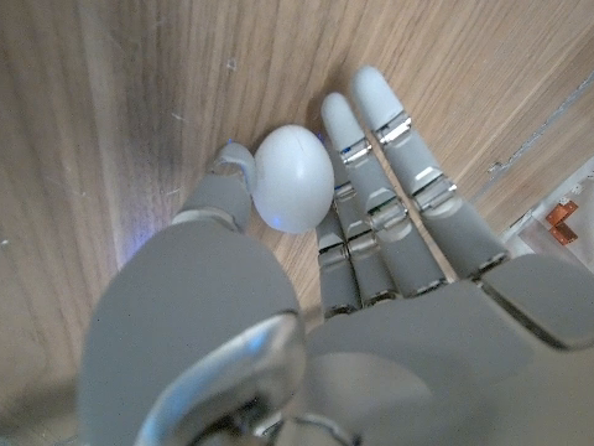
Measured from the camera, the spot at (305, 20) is 113 millimeters away.
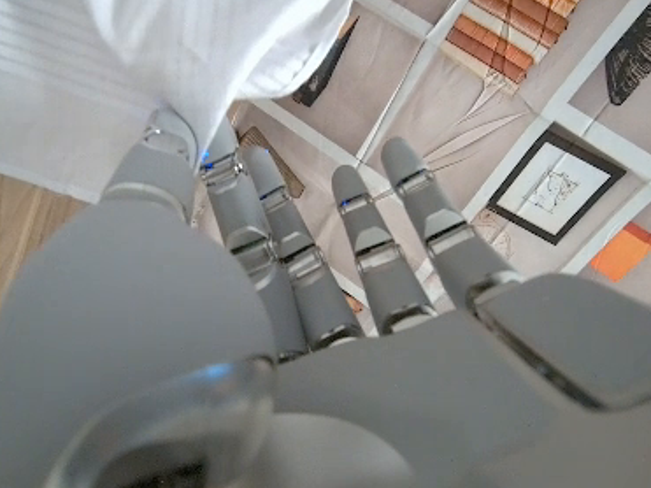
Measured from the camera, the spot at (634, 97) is 498 millimeters away.
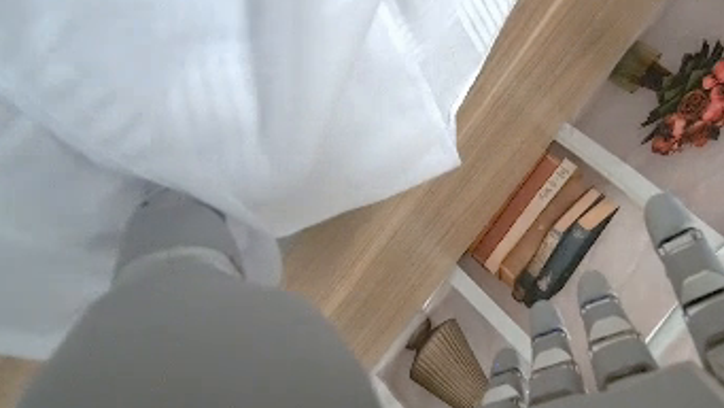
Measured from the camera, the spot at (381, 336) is 470 millimeters away.
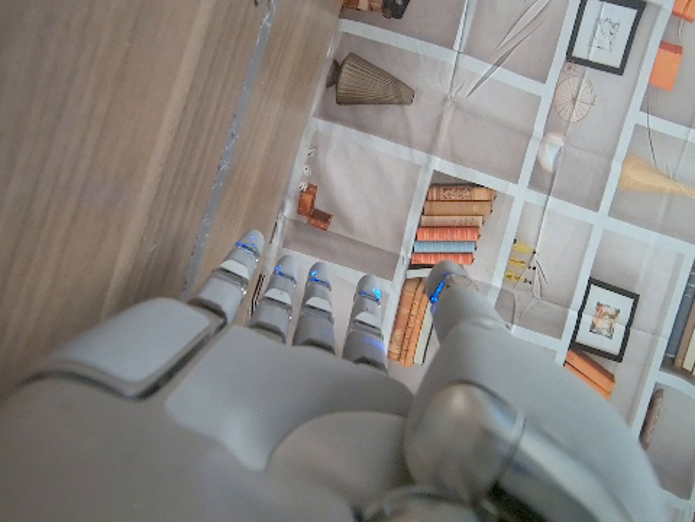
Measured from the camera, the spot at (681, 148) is 548 millimeters away.
